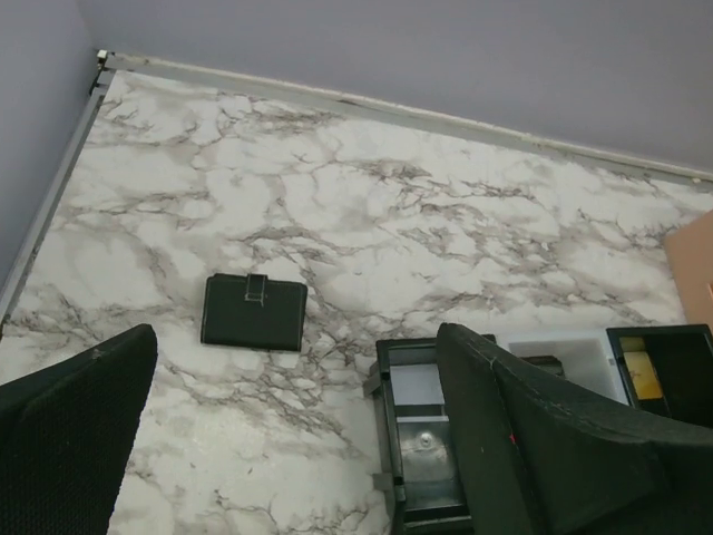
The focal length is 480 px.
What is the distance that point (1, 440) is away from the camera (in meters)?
0.071

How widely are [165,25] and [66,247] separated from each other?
309 millimetres

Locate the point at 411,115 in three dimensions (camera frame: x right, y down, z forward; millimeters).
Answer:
(74, -209, 674)

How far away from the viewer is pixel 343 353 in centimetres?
52.5

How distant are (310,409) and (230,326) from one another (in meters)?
0.120

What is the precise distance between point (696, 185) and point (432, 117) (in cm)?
40.0

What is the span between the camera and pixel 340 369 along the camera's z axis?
0.517m

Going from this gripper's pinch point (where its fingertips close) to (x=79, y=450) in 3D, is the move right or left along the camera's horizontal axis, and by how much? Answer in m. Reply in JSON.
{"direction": "left", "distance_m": 0.039}

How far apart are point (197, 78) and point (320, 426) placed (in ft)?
1.564

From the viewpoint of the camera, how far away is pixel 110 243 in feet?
1.712

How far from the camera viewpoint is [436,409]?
515 mm

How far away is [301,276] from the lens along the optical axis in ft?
1.809

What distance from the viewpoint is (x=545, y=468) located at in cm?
8.4

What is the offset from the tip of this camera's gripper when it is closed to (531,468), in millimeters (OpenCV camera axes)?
(50, 16, -59)

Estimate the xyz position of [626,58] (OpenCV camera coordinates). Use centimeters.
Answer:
(31.1, -24.1, 58.1)

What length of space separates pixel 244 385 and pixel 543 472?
1.446 feet

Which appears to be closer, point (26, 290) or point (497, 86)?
point (26, 290)

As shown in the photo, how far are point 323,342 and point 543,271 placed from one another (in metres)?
0.292

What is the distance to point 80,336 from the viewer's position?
476mm

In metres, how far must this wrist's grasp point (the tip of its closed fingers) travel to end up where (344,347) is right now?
0.386

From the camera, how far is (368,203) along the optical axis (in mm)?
607

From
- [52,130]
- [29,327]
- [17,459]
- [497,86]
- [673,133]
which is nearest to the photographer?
[17,459]

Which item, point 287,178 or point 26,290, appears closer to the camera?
point 26,290

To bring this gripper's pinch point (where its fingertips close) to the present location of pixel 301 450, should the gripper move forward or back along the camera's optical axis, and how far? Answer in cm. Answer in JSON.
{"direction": "forward", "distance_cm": 32.9}

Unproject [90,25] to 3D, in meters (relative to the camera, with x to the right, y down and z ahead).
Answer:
(-0.348, -0.317, 0.605)

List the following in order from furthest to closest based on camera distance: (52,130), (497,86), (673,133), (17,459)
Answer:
(673,133) > (497,86) > (52,130) > (17,459)

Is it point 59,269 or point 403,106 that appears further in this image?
point 403,106
